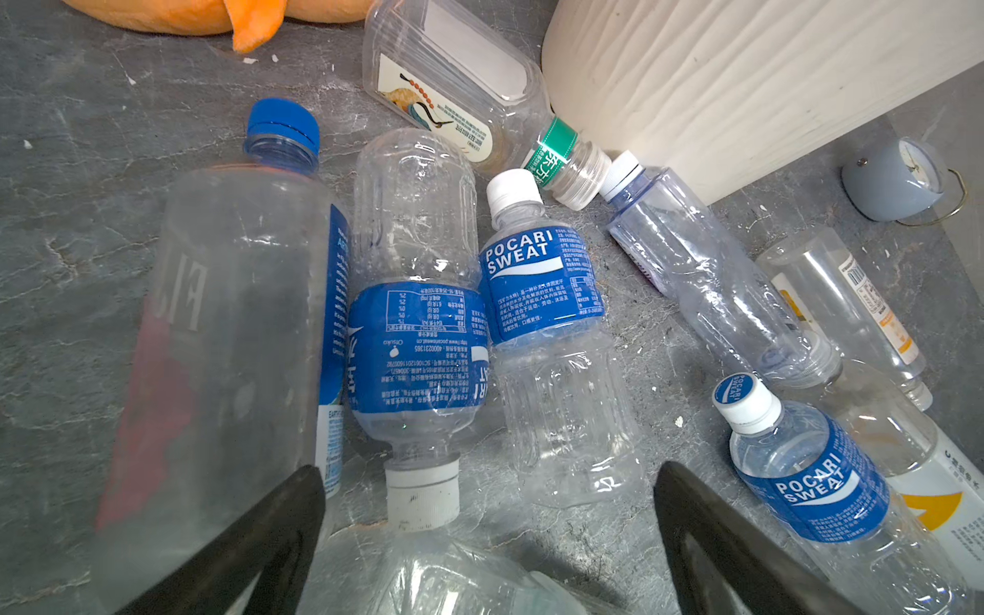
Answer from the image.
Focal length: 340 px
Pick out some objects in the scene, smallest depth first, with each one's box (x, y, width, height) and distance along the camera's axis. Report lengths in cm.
- clear plastic bottle: [92, 99, 251, 511], 11.0 cm
- clear plastic bottle: [347, 128, 141, 401], 13.1 cm
- clear plastic bottle: [480, 169, 162, 339], 15.2 cm
- clear plastic bottle: [366, 509, 260, 106], 16.6 cm
- clear plastic bottle: [363, 0, 248, 210], 19.2 cm
- clear plastic bottle: [713, 374, 261, 241], 19.3 cm
- white ribbed bin: [542, 0, 442, 203], 19.8 cm
- clear plastic bottle: [601, 152, 209, 230], 23.1 cm
- clear plastic bottle: [756, 227, 177, 184], 26.8 cm

